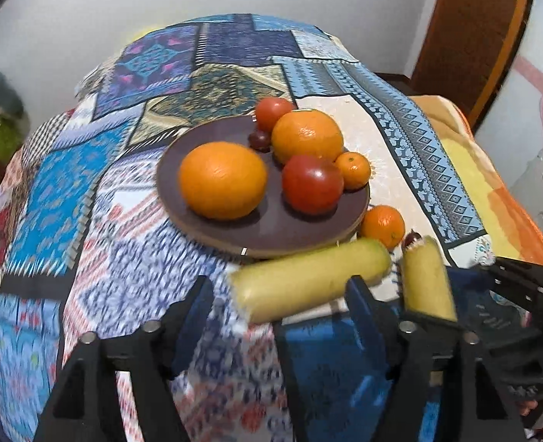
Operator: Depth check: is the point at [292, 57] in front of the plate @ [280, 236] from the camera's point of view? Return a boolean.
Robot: false
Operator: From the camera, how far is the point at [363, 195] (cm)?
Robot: It's roughly 19.7 cm from the lens.
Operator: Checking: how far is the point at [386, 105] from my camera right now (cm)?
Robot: The point at [386, 105] sits about 28.1 cm away.
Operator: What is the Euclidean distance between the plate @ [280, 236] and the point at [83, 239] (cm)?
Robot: Best guess: 18.5 cm.
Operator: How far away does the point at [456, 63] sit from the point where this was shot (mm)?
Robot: Around 1126 mm.
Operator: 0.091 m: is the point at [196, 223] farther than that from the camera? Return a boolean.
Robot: true
